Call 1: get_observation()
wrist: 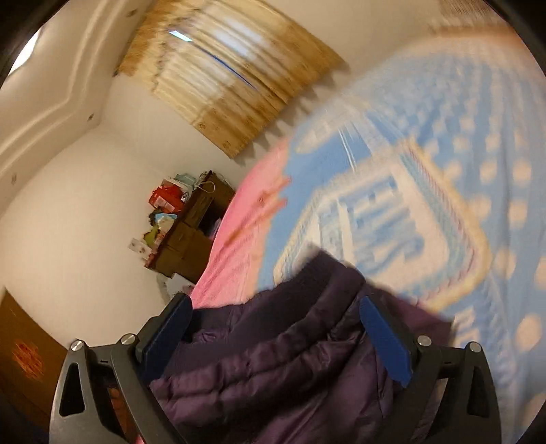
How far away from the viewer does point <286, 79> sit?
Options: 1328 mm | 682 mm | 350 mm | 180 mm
1328 mm
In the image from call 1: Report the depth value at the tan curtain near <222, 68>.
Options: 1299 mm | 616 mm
1299 mm
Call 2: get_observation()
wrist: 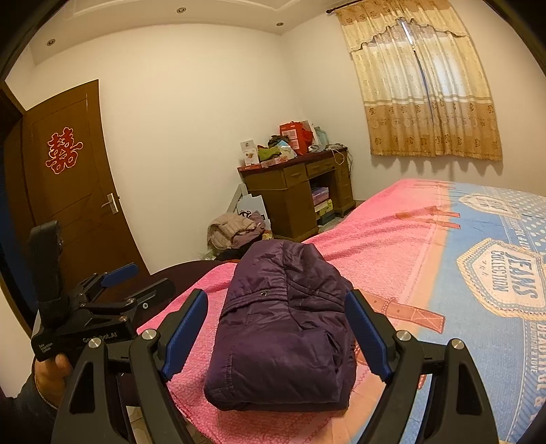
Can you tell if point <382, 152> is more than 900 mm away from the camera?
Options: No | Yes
Yes
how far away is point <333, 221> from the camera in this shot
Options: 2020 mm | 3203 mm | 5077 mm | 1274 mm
2020 mm
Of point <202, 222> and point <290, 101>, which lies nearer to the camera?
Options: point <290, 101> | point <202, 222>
point <202, 222>
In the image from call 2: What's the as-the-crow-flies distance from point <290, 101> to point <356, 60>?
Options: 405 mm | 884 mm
884 mm
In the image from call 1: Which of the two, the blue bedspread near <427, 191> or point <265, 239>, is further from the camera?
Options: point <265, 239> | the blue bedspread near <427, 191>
point <265, 239>
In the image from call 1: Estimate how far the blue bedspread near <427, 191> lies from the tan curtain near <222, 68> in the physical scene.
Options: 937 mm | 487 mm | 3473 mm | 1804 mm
1804 mm
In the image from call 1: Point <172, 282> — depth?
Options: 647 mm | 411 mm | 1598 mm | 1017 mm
1598 mm
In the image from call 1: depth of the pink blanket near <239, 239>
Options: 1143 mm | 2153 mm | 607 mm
607 mm
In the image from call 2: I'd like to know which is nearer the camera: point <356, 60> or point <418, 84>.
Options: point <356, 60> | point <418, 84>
point <418, 84>
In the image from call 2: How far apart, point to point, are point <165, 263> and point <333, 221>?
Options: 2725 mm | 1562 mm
1562 mm
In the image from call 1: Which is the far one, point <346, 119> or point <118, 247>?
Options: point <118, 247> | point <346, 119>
point <118, 247>
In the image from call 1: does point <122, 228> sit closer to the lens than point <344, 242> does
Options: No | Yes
No
